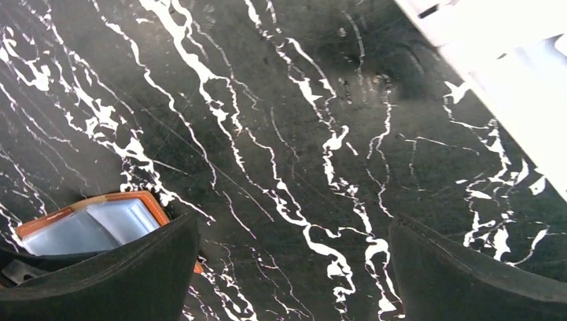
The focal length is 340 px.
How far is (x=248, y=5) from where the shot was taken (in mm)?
195

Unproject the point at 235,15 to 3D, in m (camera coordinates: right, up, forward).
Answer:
(-0.027, 0.083, 0.200)

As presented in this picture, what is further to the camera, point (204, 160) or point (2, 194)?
point (2, 194)

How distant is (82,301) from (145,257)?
0.092ft

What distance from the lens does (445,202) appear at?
0.751 feet

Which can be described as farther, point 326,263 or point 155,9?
point 326,263

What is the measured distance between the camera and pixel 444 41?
14.4cm

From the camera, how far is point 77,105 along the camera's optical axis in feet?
0.887

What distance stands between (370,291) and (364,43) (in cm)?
21.6

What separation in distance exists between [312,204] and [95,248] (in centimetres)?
23.7

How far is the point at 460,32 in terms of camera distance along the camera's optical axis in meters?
0.135

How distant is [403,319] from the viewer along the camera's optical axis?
1.013 feet

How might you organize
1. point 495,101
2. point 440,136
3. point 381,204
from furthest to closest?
point 381,204
point 440,136
point 495,101

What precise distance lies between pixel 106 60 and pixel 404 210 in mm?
233

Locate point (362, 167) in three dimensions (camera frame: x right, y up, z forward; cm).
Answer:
(5.4, -0.5, 23.2)

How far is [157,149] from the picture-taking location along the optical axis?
27.3cm

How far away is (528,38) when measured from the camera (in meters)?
0.114

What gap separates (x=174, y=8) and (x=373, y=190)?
17.3cm

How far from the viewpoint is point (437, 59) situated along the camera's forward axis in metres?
0.182

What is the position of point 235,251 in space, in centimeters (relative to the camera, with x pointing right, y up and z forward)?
(-4.5, -8.5, 31.8)

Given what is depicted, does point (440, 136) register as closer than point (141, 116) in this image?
Yes

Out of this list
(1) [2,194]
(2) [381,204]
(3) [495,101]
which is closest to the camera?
(3) [495,101]

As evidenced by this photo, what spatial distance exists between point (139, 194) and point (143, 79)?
4.16 inches
